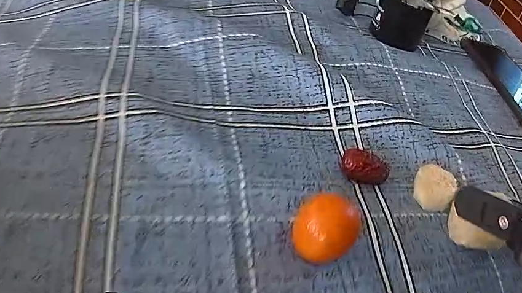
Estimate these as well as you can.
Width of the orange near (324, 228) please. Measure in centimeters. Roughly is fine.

About 3 cm across.

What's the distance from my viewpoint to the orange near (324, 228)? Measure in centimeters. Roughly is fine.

Roughly 17 cm.

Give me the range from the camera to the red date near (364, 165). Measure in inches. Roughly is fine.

Close to 9 in.

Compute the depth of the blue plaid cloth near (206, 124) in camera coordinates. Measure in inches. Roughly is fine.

The camera is 9 in from the blue plaid cloth near (206, 124).

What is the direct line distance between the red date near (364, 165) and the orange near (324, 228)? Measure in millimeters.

Around 66 mm, point to point.

